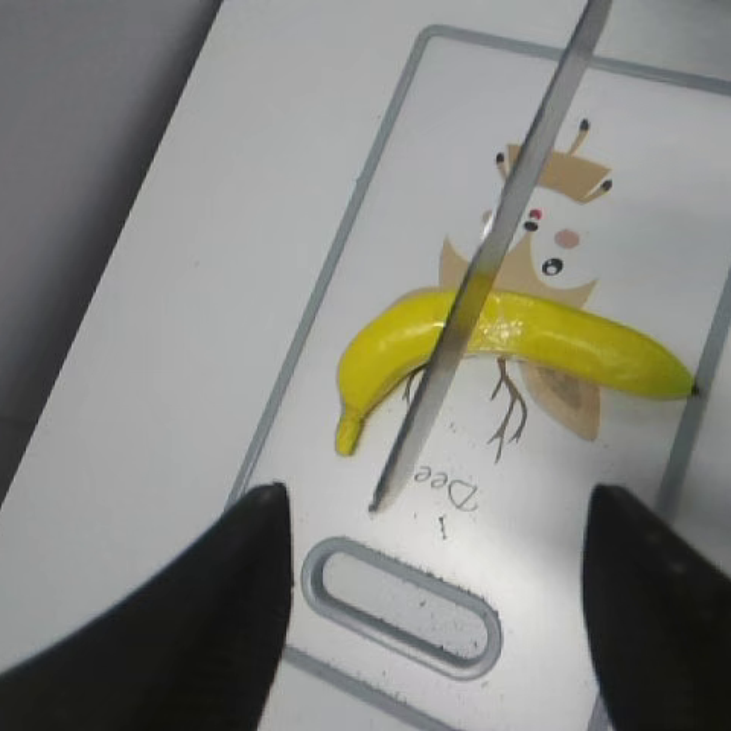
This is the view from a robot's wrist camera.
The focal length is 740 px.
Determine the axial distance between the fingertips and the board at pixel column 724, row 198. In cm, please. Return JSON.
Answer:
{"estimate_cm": 28.3}
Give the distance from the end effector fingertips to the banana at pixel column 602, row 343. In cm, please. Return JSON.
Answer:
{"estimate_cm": 25.0}
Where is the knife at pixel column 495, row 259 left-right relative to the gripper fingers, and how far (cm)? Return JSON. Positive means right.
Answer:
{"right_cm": 3.5}
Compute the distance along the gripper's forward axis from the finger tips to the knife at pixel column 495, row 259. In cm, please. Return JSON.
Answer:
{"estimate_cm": 29.2}
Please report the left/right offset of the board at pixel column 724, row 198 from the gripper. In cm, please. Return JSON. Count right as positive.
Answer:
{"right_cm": 14.9}
